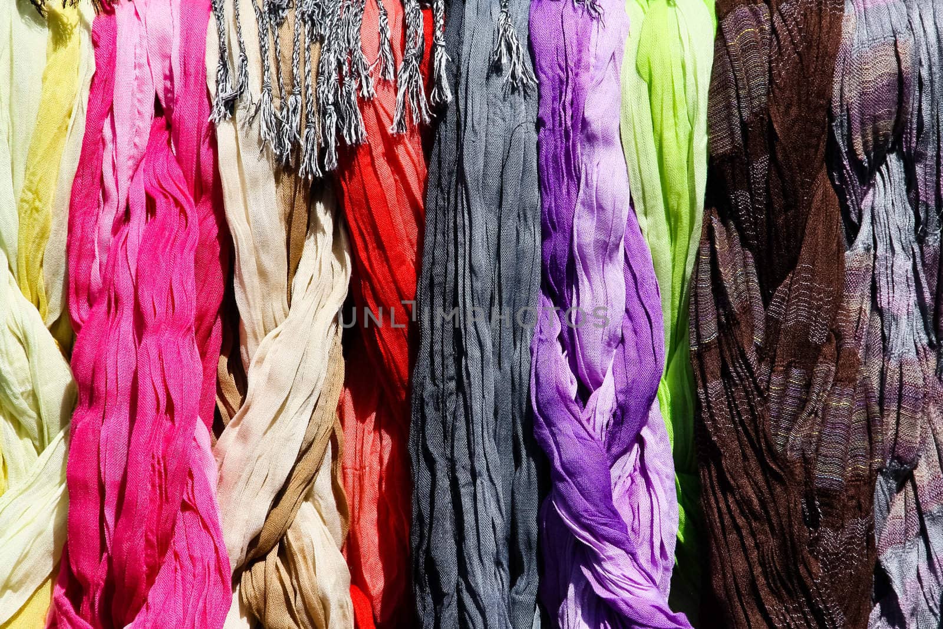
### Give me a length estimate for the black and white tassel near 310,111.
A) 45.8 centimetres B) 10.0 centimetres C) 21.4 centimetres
B)

